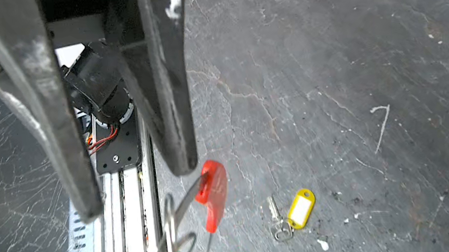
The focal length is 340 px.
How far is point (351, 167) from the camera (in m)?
0.42
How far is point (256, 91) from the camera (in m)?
0.52
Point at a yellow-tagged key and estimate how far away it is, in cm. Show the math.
Location: (302, 203)
Edge pixels: (293, 227), (309, 189)
Apparent span = sqrt((309 - 293)**2 + (227 - 189)**2) = 41 px
True span ~ 4.8 cm
Distance from the camera = focal length * true span / apparent span = 340 * 4.8 / 41 = 39.8 cm
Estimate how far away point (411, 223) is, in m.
0.38
